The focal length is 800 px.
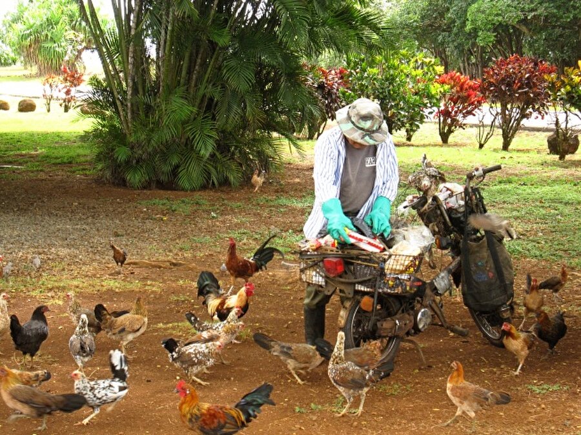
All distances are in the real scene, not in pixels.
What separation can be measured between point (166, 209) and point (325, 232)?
305 inches

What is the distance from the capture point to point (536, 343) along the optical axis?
6984mm

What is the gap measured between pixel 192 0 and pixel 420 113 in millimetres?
10348

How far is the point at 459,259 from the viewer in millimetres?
6789

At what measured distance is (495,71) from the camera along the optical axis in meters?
21.2

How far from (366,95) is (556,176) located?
7021 mm

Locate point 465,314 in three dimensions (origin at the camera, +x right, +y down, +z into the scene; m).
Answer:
(1.72, 0.96, 7.86)

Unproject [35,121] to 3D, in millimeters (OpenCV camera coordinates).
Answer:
(-10276, -3868, 32125)

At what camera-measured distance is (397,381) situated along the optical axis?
6031mm

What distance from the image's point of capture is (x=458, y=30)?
138 ft

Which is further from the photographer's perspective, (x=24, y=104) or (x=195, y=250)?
(x=24, y=104)

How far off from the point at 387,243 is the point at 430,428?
58.8 inches

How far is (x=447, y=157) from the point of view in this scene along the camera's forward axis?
20.1 m

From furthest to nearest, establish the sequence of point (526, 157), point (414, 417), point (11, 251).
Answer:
point (526, 157), point (11, 251), point (414, 417)

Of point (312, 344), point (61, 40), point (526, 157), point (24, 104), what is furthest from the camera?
point (61, 40)

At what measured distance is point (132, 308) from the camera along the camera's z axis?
7.91 meters

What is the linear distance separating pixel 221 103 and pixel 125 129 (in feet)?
6.41

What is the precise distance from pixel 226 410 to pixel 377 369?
1219 millimetres

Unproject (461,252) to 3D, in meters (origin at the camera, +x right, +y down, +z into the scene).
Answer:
(1.43, 0.29, 6.65)

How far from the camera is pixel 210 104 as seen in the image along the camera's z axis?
1544cm

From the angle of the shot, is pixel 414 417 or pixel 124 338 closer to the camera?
pixel 414 417

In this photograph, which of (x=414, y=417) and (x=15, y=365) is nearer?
(x=414, y=417)

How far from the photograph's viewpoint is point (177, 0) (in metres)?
12.6
